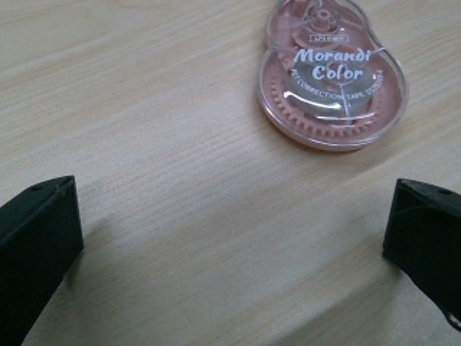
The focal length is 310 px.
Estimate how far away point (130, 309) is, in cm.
9.0
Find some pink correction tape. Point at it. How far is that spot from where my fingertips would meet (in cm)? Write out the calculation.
Where the fingertips would meet: pixel (231, 193), depth ≈ 11.4 cm
Pink correction tape: pixel (334, 88), depth ≈ 10.4 cm
Forward = object depth - fingertip depth = 10.4 - 11.4 = -1.0 cm
Right of the fingertips ≈ 3.4 cm
Down from the fingertips ≈ -3.6 cm
Total distance = √(forward² + right² + down²) = √((-1.0)² + 3.4² + (-3.6)²) = 5.1 cm
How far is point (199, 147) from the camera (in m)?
0.113
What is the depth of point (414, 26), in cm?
13.9
